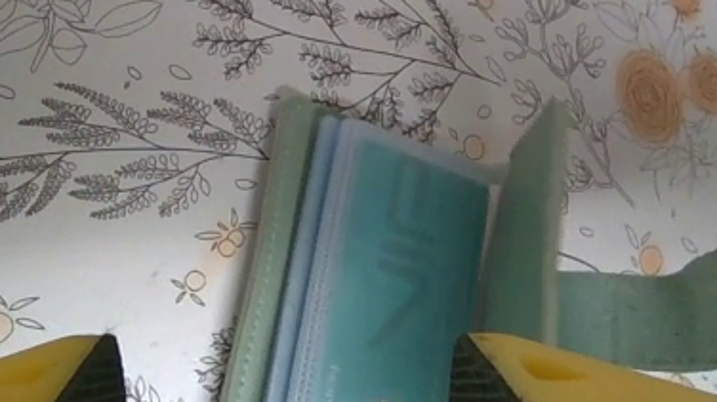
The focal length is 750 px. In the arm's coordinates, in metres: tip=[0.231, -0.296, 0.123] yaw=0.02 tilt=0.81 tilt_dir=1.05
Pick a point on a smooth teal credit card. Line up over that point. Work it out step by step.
Smooth teal credit card: at (405, 212)
Going straight down, the gripper lands at: (82, 317)
Offset right in the picture: about 0.092 m
Offset up in the picture: about 0.027 m
Picture right, in the arm's axes = (cos(yaw), sin(yaw)) = (cos(0.02), sin(0.02)) = (1.000, 0.020)
Picture up, in the arm's axes = (-sin(yaw), cos(yaw)) = (-0.020, 1.000)
Move = offset right * picture right + offset up * picture up = 0.092 * (1.000, 0.020) + 0.027 * (-0.020, 1.000) = (0.091, 0.029) m
Goal = tip + move = (0.231, -0.296) + (0.091, 0.029) = (0.322, -0.267) m
Distance to move = sqrt(0.091^2 + 0.029^2) = 0.096 m
Lined up to begin with (within 0.02 m)? 0.096 >= 0.02, so no
